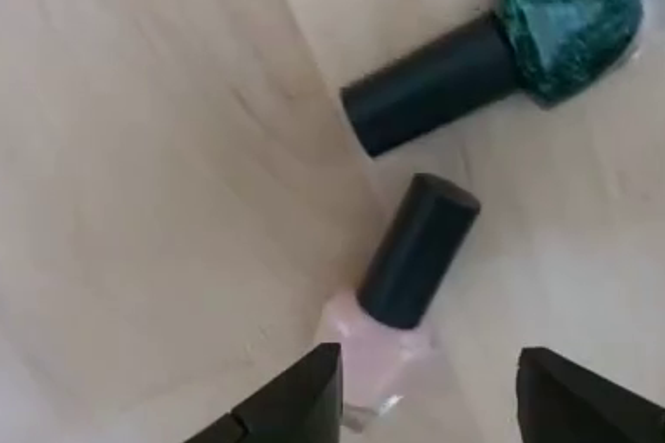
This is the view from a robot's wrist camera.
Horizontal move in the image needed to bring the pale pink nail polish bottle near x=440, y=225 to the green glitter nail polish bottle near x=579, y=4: right.
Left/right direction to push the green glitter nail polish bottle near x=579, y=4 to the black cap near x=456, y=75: left.
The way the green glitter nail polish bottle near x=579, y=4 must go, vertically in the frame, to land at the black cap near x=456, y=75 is down.
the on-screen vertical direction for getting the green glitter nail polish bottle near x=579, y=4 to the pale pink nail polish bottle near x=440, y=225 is down
